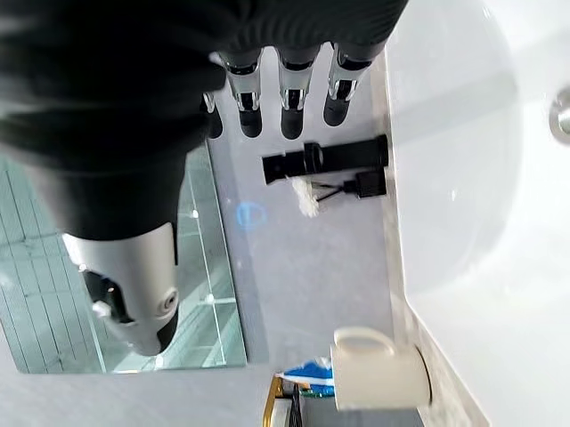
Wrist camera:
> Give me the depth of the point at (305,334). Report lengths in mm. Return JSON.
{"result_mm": 542}
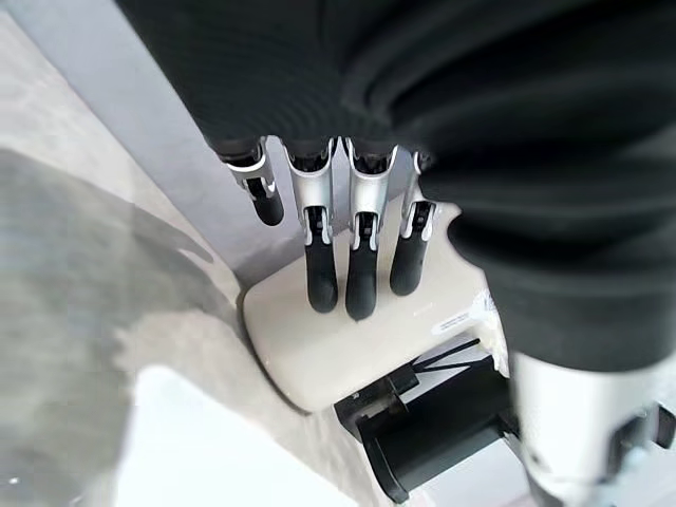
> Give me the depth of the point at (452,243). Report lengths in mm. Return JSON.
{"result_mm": 69}
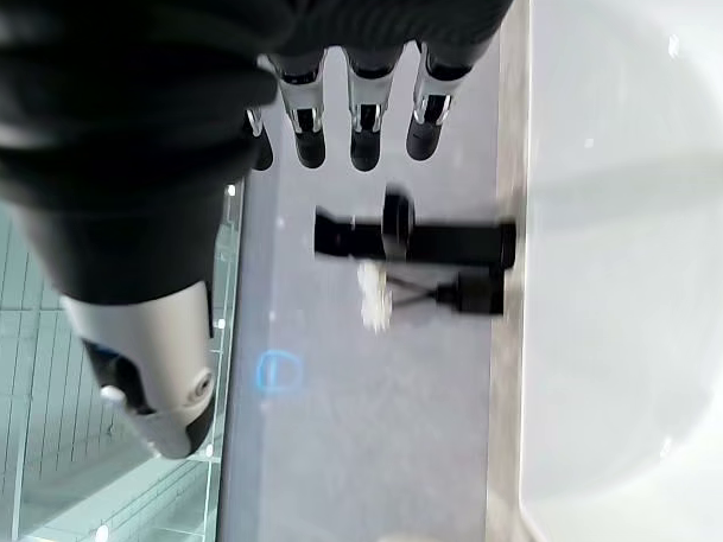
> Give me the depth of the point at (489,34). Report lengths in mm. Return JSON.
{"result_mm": 84}
